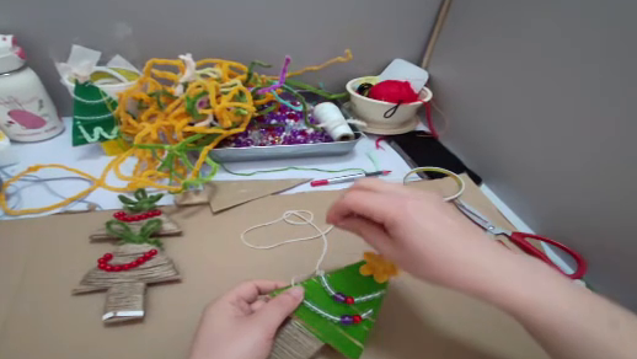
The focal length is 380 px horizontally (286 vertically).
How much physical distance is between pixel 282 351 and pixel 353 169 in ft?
1.119

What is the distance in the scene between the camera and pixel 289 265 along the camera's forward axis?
398 millimetres

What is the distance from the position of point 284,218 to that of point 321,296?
6.15 inches

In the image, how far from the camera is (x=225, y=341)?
0.841ft

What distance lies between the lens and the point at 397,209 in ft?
0.826

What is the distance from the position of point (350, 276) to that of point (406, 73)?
1.613 feet

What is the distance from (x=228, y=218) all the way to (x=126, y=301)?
15.4 cm

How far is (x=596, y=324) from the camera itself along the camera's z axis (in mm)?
228

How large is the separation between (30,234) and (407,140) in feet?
1.799

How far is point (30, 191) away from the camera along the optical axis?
0.448 meters

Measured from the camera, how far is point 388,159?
594 millimetres

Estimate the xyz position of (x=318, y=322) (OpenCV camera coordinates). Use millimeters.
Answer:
(0, 157, 311)

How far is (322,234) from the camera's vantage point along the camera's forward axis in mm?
436

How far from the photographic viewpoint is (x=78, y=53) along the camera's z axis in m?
0.504

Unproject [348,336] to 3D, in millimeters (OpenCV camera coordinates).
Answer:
(25, 171, 311)

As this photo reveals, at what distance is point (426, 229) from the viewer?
245mm

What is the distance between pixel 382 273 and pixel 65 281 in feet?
0.977

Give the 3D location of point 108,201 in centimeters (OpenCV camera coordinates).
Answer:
(-25.8, 3.6, 45.7)
